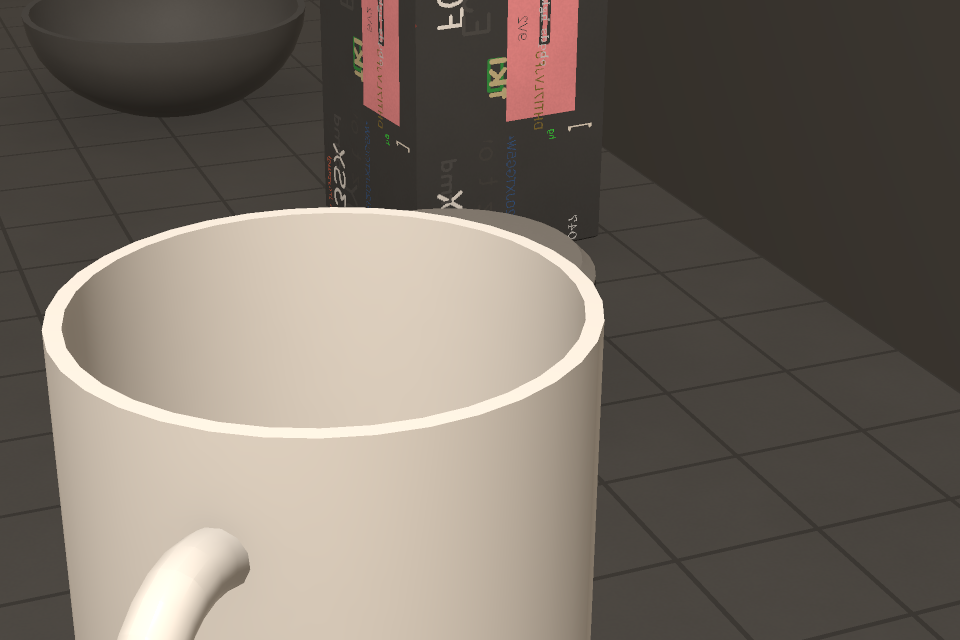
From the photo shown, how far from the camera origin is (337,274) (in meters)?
0.32

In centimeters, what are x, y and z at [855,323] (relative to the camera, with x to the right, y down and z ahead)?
(11.8, 0.1, 53.5)

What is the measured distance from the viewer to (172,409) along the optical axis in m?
0.32

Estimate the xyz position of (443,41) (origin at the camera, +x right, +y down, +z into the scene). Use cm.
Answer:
(-1.2, -8.8, 53.9)

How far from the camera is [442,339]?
1.057 feet

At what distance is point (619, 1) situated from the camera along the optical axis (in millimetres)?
1264

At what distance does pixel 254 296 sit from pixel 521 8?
0.26 meters

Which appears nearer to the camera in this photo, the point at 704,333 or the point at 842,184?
the point at 704,333

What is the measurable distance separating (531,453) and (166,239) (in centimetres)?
8.8

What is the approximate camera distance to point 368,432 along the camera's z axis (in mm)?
238

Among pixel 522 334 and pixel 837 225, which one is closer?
pixel 522 334

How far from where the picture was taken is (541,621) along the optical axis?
0.883ft

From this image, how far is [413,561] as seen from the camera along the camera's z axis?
0.813 feet

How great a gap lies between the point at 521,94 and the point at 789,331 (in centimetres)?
11.8

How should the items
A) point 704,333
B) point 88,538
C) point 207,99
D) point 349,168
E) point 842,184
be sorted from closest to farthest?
point 88,538 → point 704,333 → point 349,168 → point 207,99 → point 842,184

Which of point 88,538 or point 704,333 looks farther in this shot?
point 704,333

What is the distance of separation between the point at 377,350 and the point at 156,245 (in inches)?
1.94

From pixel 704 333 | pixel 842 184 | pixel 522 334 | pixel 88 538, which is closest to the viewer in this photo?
pixel 88 538

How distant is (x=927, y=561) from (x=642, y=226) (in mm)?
226

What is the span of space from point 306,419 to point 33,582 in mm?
105

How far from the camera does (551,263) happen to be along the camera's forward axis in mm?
295

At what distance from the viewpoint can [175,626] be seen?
226mm

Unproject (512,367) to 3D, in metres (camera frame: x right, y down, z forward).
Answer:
(0.006, 0.009, 0.314)
